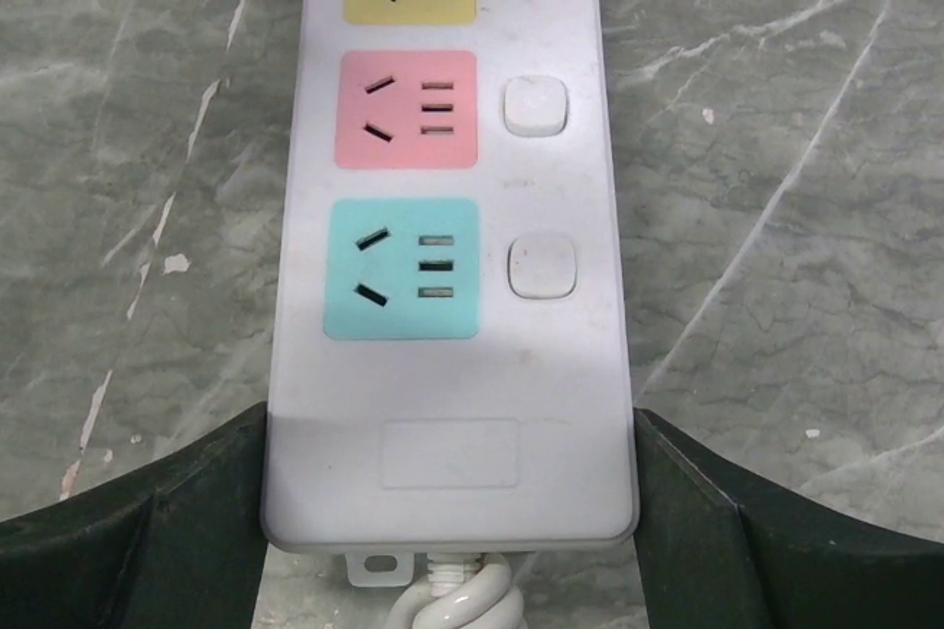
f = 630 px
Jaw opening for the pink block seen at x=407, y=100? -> I'd estimate 3.3 centimetres.
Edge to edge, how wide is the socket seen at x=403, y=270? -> Approximately 3.4 centimetres.
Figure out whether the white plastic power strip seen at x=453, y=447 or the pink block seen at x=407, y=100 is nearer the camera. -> The nearer one is the white plastic power strip.
